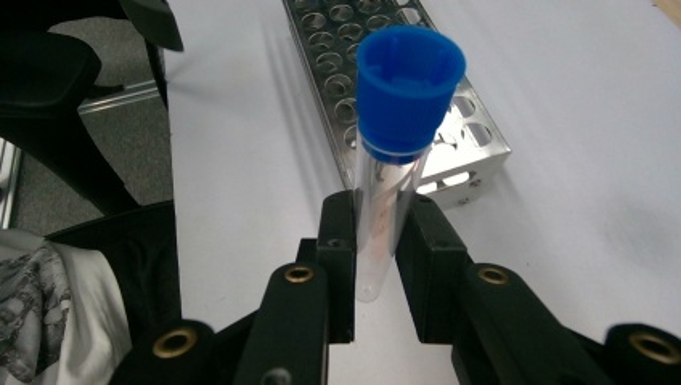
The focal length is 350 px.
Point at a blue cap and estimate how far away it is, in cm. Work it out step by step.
Location: (410, 60)
Edges: (411, 26), (411, 153)
Span in pixels = 153 - 26 = 127 px
Actual span: about 2.0 cm
Distance = focal length * actual span / span in pixels = 350 * 2.0 / 127 = 5.5 cm
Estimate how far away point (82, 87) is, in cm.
32.6
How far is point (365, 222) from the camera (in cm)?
8.2
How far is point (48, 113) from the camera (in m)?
0.31
